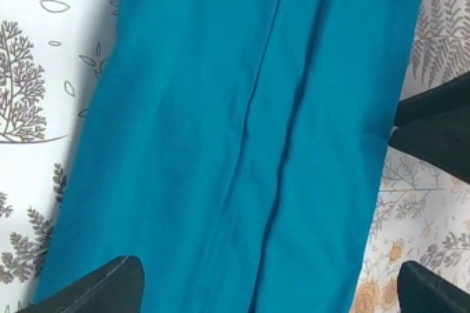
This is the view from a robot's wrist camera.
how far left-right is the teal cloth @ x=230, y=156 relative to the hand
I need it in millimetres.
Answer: Probably 20 millimetres left.
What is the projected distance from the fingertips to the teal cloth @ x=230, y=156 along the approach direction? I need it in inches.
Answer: Close to 4.7 inches.
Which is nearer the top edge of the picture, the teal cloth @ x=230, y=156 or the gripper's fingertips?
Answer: The teal cloth @ x=230, y=156 is closer to the top edge than the gripper's fingertips.
